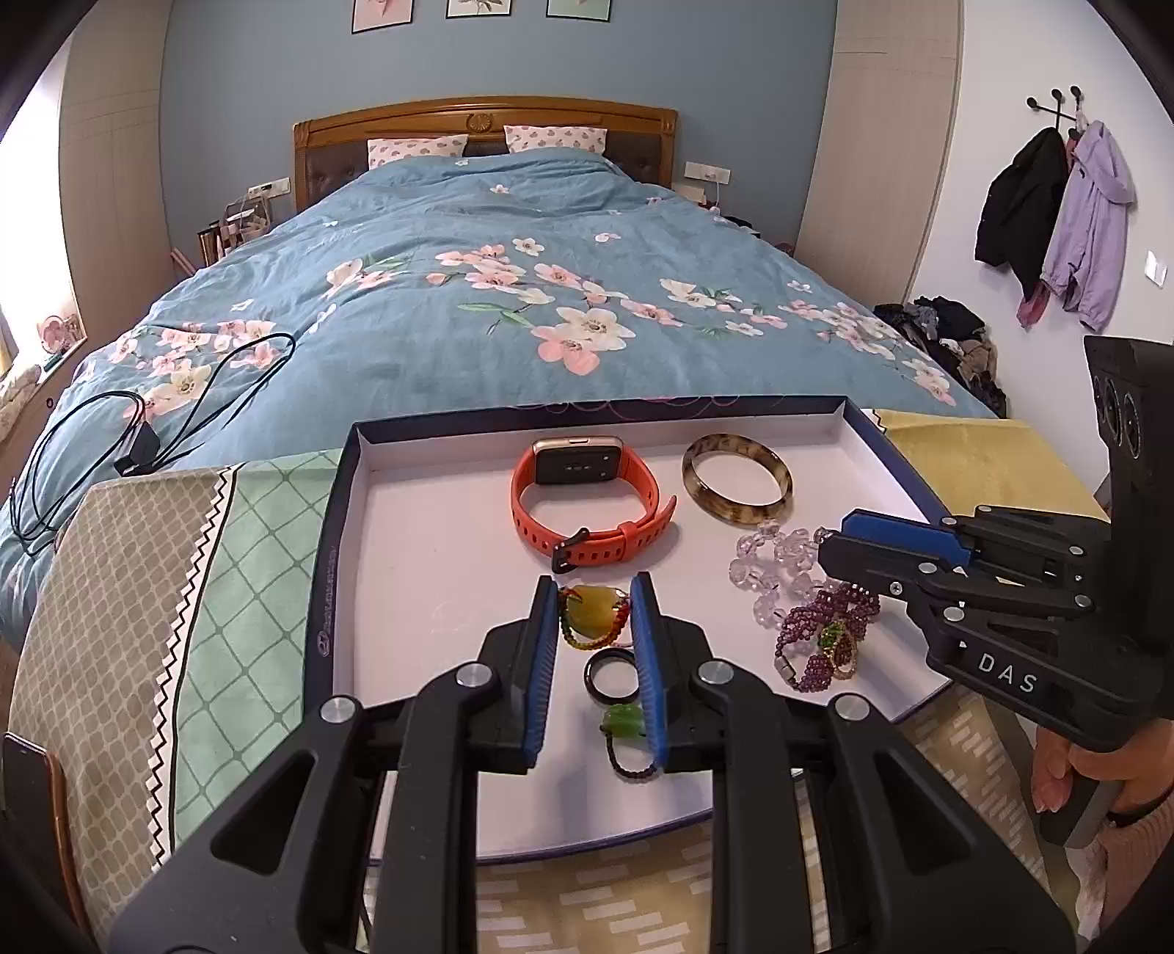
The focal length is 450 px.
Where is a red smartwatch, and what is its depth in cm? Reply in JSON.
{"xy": [564, 459], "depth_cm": 20.9}
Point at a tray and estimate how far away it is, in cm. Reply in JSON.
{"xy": [422, 555], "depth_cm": 18.2}
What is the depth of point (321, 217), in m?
1.061
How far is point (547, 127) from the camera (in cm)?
148.0
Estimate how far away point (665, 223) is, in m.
1.151
